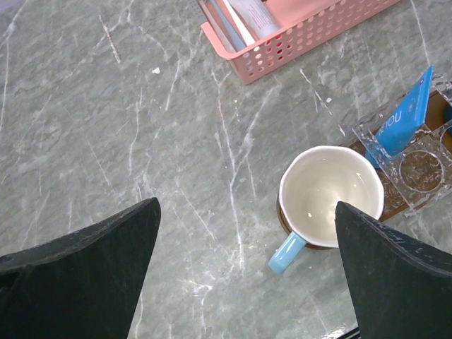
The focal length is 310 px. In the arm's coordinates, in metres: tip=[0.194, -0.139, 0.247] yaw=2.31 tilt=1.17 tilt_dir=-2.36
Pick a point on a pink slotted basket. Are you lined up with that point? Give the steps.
Pink slotted basket: pixel (313, 20)
Where the gripper would land if it went straight down: (274, 238)
Error right in the picture ≈ 0.052 m
Error up in the picture ≈ 0.252 m
Picture right, in the arm's axes = (cos(yaw), sin(yaw)) = (cos(2.31), sin(2.31)) = (-0.674, 0.739)
Picture up, in the arm's axes = (-sin(yaw), cos(yaw)) = (-0.739, -0.674)
Move = error right × picture right + error up × picture up = 0.052 × (-0.674, 0.739) + 0.252 × (-0.739, -0.674) = (-0.221, -0.131) m
Goal = tip + move = (0.194, -0.139) + (-0.221, -0.131) = (-0.027, -0.270) m
Length of the move = √((-0.221)² + (-0.131)²) = 0.257 m
Lined up (within 0.02 m)? 0.257 ≥ 0.02, so no
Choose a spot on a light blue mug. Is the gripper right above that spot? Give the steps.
Light blue mug: pixel (329, 176)
Where the gripper would land if it went straight down: (274, 238)
Error right in the picture ≈ 0.055 m
Error up in the picture ≈ 0.046 m
Picture right, in the arm's axes = (cos(yaw), sin(yaw)) = (cos(2.31), sin(2.31)) = (-0.674, 0.739)
Picture up, in the arm's axes = (-sin(yaw), cos(yaw)) = (-0.739, -0.674)
Move = error right × picture right + error up × picture up = 0.055 × (-0.674, 0.739) + 0.046 × (-0.739, -0.674) = (-0.071, 0.010) m
Goal = tip + move = (0.194, -0.139) + (-0.071, 0.010) = (0.123, -0.129) m
Length of the move = √((-0.071)² + 0.010²) = 0.072 m
Lined up (within 0.02 m)? 0.072 ≥ 0.02, so no
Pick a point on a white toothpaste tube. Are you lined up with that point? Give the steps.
White toothpaste tube: pixel (252, 18)
Where the gripper would land if it went straight down: (274, 238)
Error right in the picture ≈ -0.029 m
Error up in the picture ≈ 0.302 m
Picture right, in the arm's axes = (cos(yaw), sin(yaw)) = (cos(2.31), sin(2.31)) = (-0.674, 0.739)
Picture up, in the arm's axes = (-sin(yaw), cos(yaw)) = (-0.739, -0.674)
Move = error right × picture right + error up × picture up = -0.029 × (-0.674, 0.739) + 0.302 × (-0.739, -0.674) = (-0.204, -0.225) m
Goal = tip + move = (0.194, -0.139) + (-0.204, -0.225) = (-0.010, -0.364) m
Length of the move = √((-0.204)² + (-0.225)²) = 0.304 m
Lined up (within 0.02 m)? 0.304 ≥ 0.02, so no
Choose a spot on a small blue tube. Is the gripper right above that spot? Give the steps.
Small blue tube: pixel (393, 135)
Where the gripper would land if it went straight down: (274, 238)
Error right in the picture ≈ 0.108 m
Error up in the picture ≈ 0.076 m
Picture right, in the arm's axes = (cos(yaw), sin(yaw)) = (cos(2.31), sin(2.31)) = (-0.674, 0.739)
Picture up, in the arm's axes = (-sin(yaw), cos(yaw)) = (-0.739, -0.674)
Move = error right × picture right + error up × picture up = 0.108 × (-0.674, 0.739) + 0.076 × (-0.739, -0.674) = (-0.129, 0.029) m
Goal = tip + move = (0.194, -0.139) + (-0.129, 0.029) = (0.065, -0.110) m
Length of the move = √((-0.129)² + 0.029²) = 0.132 m
Lined up (within 0.02 m)? 0.132 ≥ 0.02, so no
